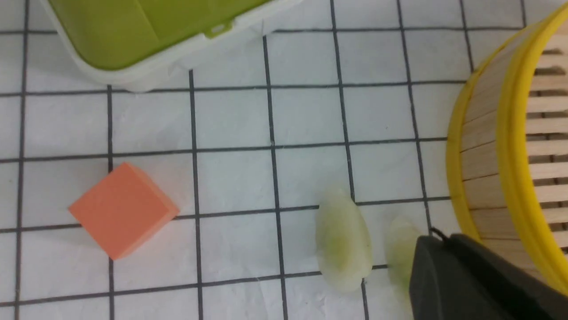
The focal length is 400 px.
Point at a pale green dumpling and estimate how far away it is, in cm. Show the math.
Position in the image: (342, 231)
Opposite edges: (338, 188), (348, 291)
Span in the image = sqrt((348 - 338)**2 + (291 - 188)**2) = 103 px
Real span ~ 6.2 cm
Depth = focal length * real span / span in the image = 400 * 6.2 / 103 = 24.1 cm
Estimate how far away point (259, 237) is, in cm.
23.8
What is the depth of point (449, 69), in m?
0.274
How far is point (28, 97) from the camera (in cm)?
23.5
